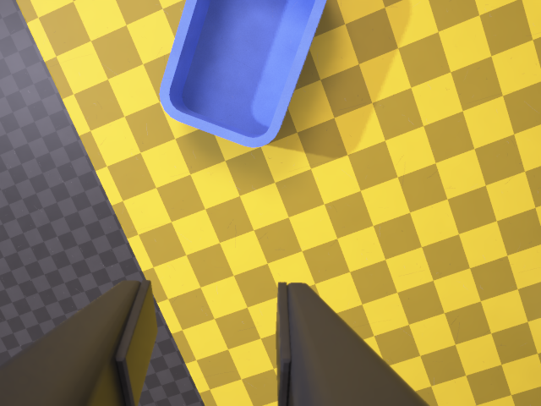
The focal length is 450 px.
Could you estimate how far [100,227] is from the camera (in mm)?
1069

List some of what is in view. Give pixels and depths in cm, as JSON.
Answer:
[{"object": "tray", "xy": [238, 65], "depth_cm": 36.2}]

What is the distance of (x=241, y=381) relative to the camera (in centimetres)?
42.3

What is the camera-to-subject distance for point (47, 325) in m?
1.13

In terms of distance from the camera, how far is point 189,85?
367mm

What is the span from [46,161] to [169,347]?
530mm

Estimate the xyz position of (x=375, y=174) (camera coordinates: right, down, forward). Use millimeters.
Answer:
(87, -23, 377)

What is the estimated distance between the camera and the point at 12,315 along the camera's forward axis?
1129 mm

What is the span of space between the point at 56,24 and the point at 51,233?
0.82 meters

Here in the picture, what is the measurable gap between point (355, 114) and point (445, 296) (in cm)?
17.6

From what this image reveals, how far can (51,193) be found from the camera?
1058 mm

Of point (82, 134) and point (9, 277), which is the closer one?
point (82, 134)

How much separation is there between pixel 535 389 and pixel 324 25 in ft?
1.21

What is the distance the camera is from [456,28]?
1.148 feet

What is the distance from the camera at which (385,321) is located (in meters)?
0.40

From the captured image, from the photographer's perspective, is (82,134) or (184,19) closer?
(184,19)

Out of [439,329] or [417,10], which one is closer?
[417,10]

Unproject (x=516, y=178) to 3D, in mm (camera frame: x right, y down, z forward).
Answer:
(201, -20, 371)
